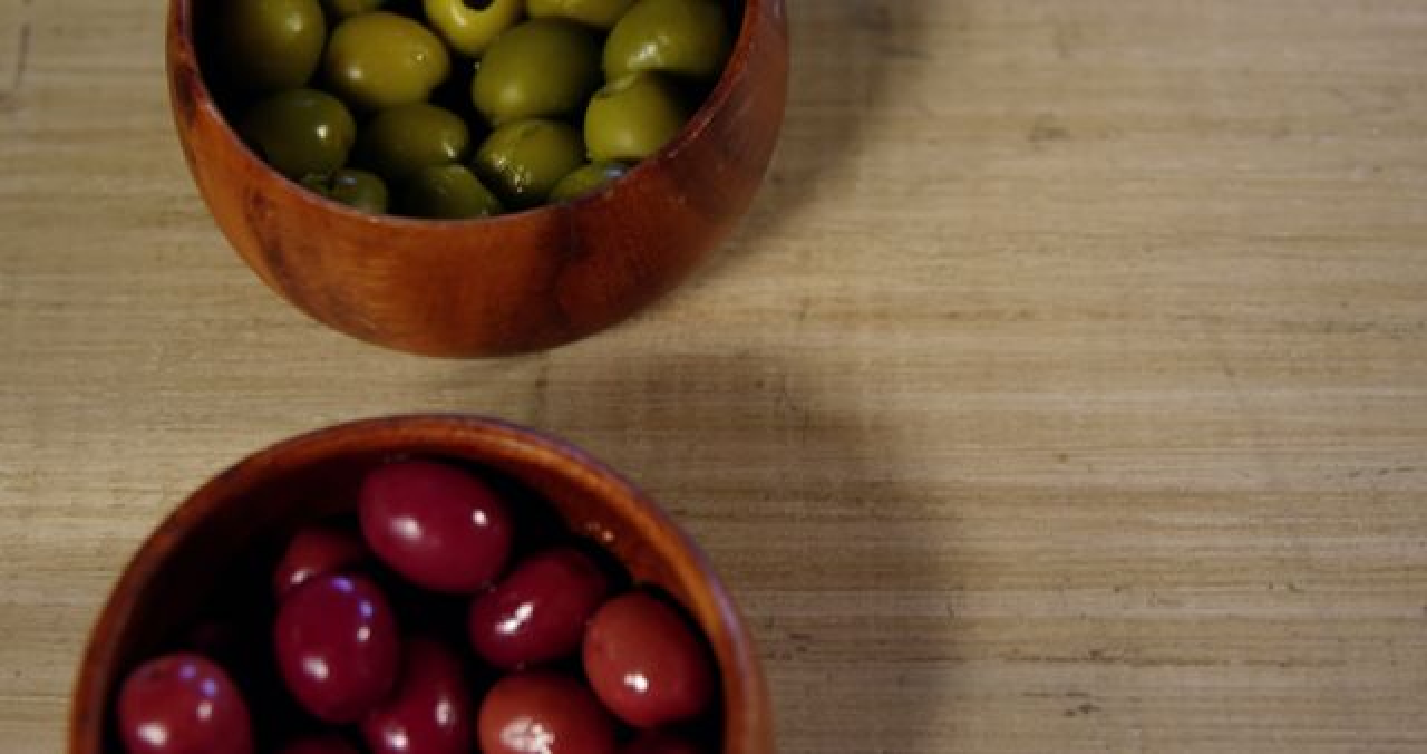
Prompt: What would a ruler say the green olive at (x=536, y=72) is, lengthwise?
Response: Around 2.2 cm

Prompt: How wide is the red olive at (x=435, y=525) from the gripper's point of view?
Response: Around 1.7 cm

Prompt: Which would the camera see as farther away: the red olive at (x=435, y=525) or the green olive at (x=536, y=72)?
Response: The green olive

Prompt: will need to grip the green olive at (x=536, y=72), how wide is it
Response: Around 1.6 cm

